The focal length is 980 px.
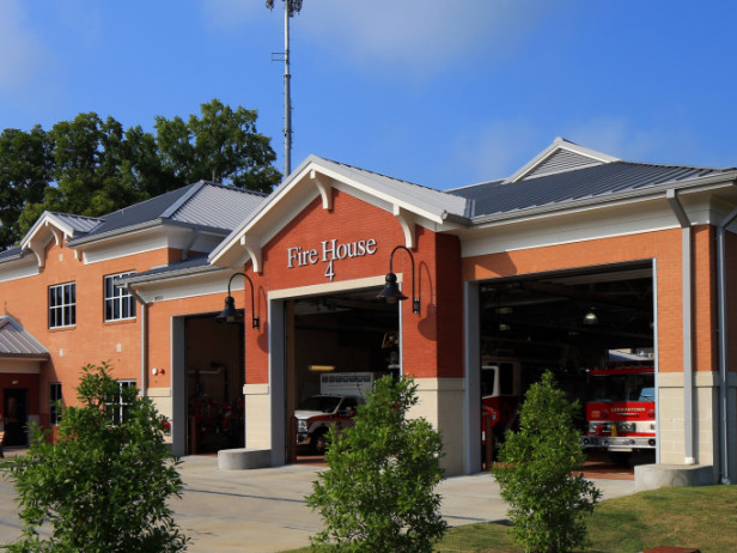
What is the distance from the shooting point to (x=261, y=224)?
23.3m

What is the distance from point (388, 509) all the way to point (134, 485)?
2360mm

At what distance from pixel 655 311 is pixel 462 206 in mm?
5453

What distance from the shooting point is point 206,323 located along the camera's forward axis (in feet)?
101

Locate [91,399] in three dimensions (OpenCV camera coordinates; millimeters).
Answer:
(-2176, 963, 7674)

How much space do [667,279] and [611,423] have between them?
433cm

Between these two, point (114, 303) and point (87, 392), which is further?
point (114, 303)

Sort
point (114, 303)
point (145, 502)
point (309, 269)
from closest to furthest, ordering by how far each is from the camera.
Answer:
point (145, 502)
point (309, 269)
point (114, 303)

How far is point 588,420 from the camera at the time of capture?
2125cm

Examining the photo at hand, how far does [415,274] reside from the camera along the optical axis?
20.4 metres

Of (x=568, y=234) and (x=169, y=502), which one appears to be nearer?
(x=169, y=502)

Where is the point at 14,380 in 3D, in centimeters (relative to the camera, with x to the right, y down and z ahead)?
(-1231, 360, 3398)

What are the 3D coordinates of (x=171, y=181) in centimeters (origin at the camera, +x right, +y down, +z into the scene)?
(-1096, -530, 5438)

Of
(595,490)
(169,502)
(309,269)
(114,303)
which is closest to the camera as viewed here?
(595,490)

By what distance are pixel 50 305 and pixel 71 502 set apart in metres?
28.6

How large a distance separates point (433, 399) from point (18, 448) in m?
19.5

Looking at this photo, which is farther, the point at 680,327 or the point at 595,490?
the point at 680,327

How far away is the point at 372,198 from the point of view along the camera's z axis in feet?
69.6

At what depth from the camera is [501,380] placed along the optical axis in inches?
1019

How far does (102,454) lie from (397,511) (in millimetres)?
2677

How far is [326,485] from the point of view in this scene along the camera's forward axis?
8907mm

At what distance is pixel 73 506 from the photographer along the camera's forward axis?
7.26m

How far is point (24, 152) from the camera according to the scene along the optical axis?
54.1 m
